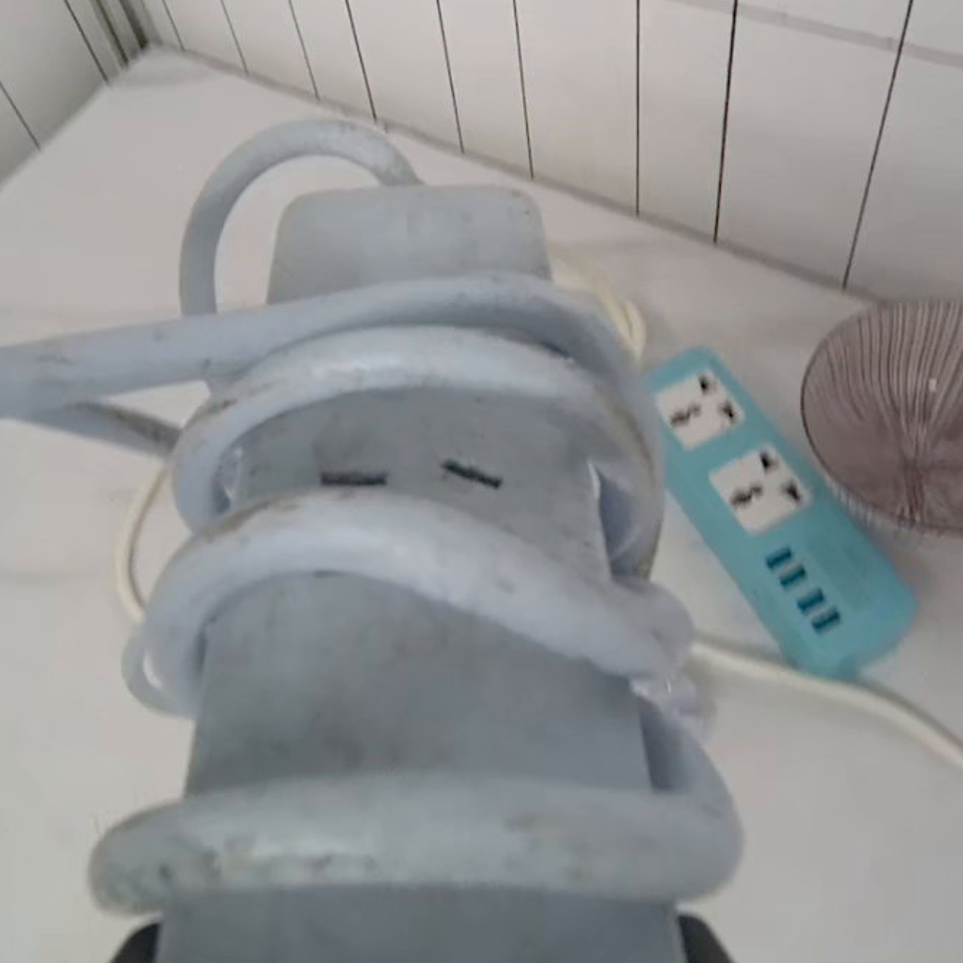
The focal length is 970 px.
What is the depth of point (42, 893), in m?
0.442
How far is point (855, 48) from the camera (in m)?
0.435
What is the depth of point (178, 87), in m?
0.760
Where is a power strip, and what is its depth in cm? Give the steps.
Location: (823, 588)
Edge pixels: (657, 370), (874, 659)
Apparent size = √((874 - 657)² + (659 - 370)²) = 361 px
Real size ≈ 16.0 cm
Depth = focal length · real size / apparent size = 970 · 16.0 / 361 = 43.0 cm
